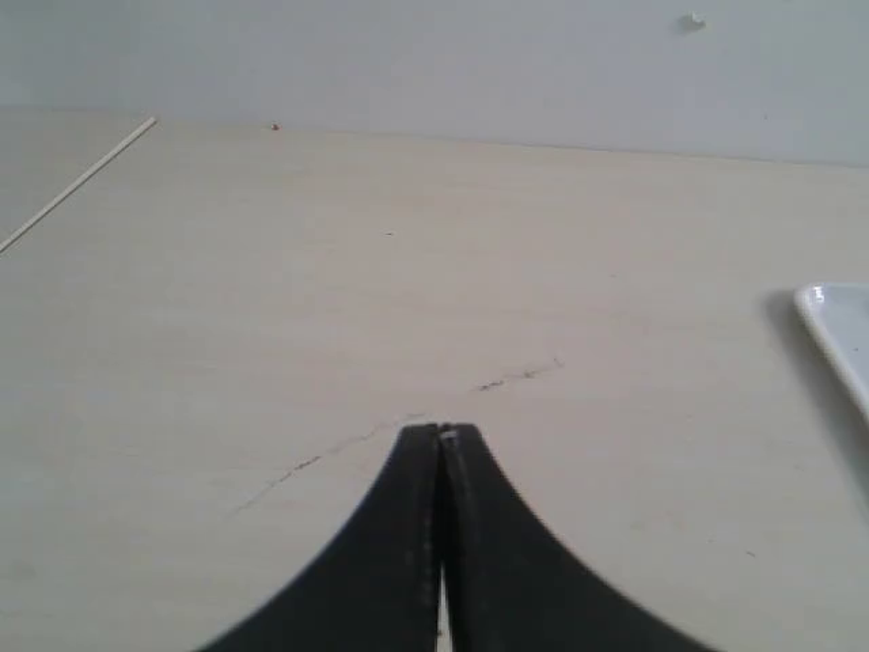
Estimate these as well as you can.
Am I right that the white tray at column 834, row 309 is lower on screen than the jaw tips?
No.
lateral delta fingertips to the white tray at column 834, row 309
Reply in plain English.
The lateral shift required before the jaws line up with the white tray at column 834, row 309 is 25.8 centimetres to the right.
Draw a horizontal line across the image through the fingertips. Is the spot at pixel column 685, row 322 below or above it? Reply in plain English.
The spot at pixel column 685, row 322 appears above the fingertips in the image.
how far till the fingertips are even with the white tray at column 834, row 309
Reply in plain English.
Looking down the gripper's axis, the fingertips are behind the white tray at column 834, row 309 by 30.4 centimetres.
